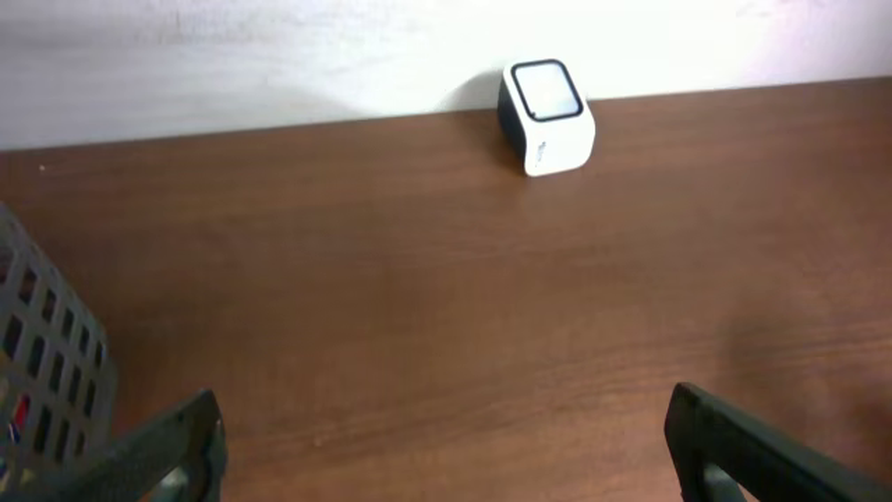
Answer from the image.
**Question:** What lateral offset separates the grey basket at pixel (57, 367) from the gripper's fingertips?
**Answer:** Around 24.6 cm left.

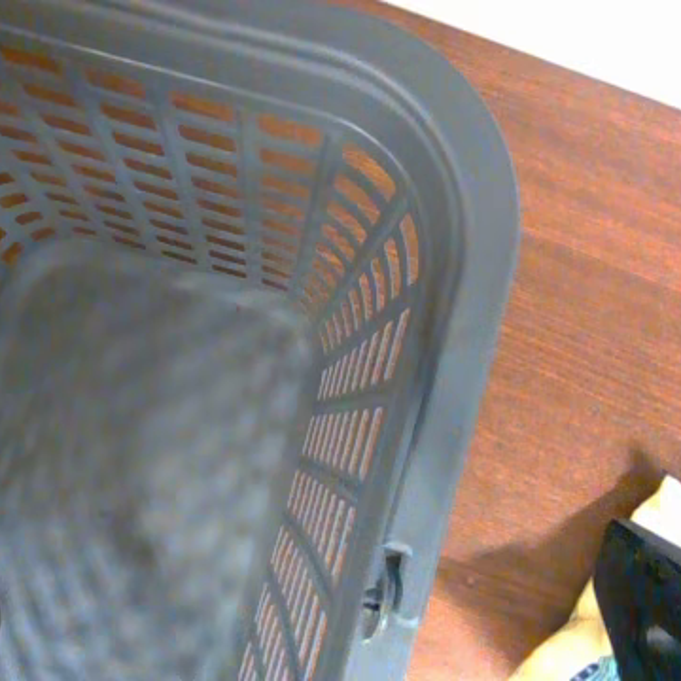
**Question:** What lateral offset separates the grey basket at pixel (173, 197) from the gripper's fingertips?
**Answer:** Around 6.8 cm left.

